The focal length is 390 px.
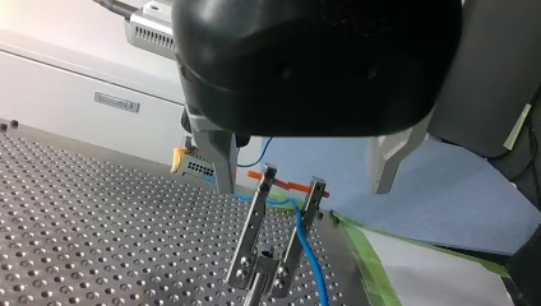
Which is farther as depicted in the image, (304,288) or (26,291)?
(304,288)

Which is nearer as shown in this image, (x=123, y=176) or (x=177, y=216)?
(x=177, y=216)

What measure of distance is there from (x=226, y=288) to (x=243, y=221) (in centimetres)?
16.4

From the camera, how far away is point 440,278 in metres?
0.57

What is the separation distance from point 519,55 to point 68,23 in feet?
4.25

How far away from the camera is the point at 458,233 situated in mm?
756

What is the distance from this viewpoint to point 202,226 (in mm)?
475

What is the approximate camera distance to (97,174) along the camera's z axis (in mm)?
524

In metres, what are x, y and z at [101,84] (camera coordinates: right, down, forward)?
(-0.461, -0.214, 1.034)

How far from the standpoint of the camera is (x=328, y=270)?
18.43 inches

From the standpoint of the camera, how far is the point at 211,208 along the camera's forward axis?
53.4 cm

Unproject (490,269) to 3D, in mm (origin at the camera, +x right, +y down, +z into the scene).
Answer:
(382, 185, 689)

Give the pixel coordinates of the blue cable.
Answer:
(309, 249)

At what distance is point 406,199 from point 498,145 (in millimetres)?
430

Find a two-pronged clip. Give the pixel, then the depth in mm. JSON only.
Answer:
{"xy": [292, 246], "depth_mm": 189}

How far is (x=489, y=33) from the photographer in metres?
1.10

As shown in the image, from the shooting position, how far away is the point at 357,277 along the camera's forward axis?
0.48 m

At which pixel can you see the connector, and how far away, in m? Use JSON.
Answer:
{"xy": [194, 166], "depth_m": 0.402}

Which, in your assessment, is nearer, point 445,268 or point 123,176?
point 123,176

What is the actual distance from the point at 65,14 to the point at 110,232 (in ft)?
3.44
